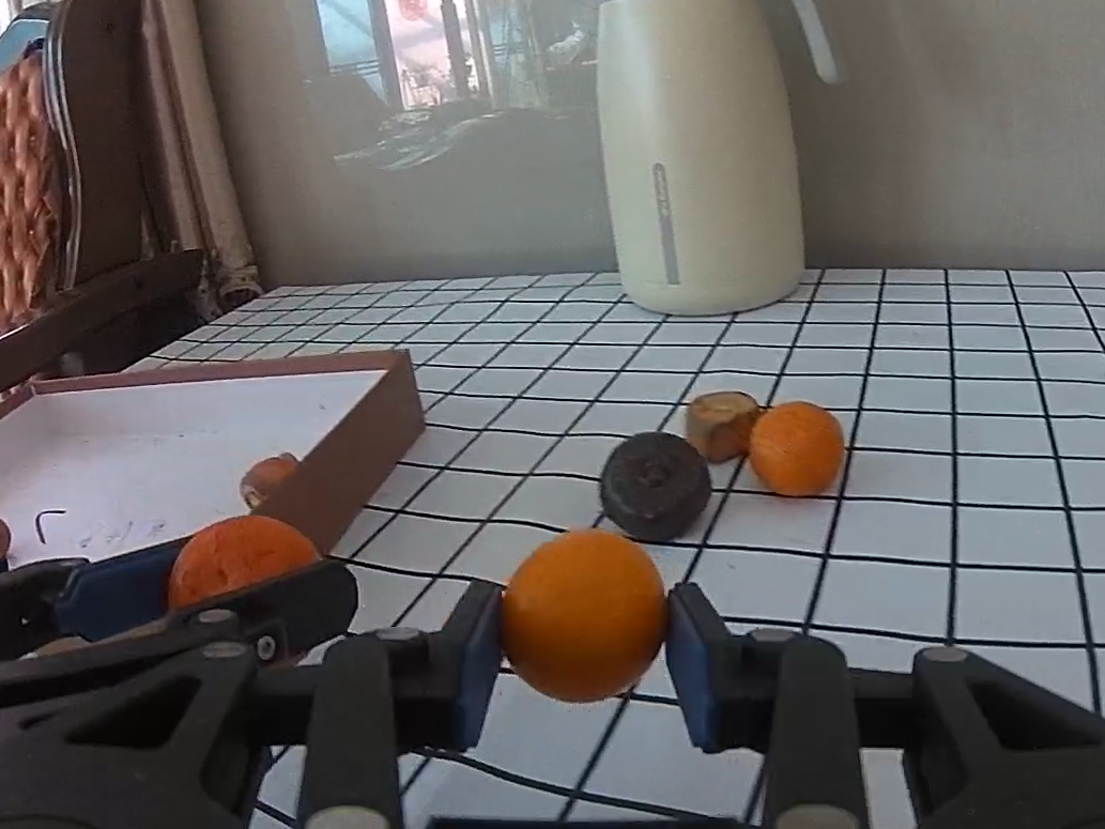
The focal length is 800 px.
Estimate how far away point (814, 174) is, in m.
0.586
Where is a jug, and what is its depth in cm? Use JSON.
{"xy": [696, 132], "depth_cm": 47.7}
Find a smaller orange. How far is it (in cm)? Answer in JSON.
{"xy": [797, 445], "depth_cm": 30.3}
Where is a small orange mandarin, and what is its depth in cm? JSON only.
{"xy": [239, 552], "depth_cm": 18.0}
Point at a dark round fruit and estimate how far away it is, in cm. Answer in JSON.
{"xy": [655, 485], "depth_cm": 30.1}
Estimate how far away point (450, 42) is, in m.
0.662
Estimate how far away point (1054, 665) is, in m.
0.204
